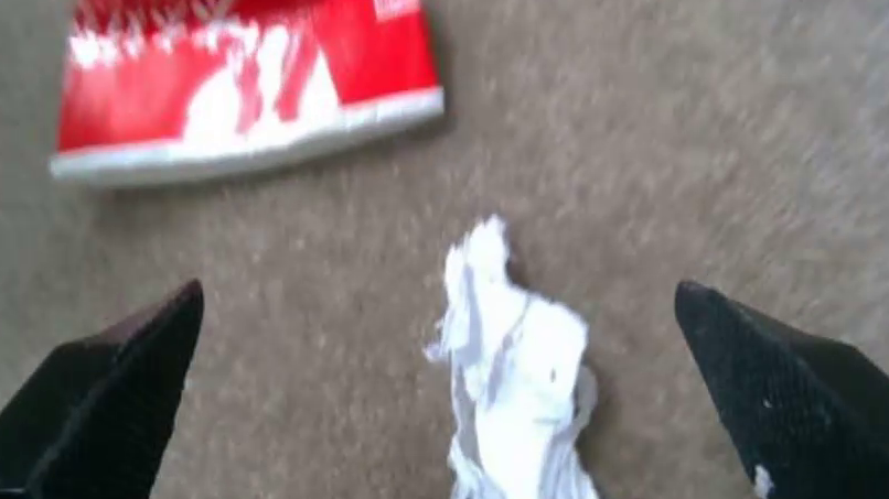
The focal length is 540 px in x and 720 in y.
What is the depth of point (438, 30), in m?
0.266
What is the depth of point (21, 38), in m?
0.318
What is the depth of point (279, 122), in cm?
23.6
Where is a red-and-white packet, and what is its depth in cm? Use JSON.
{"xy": [248, 32], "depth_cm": 24.2}
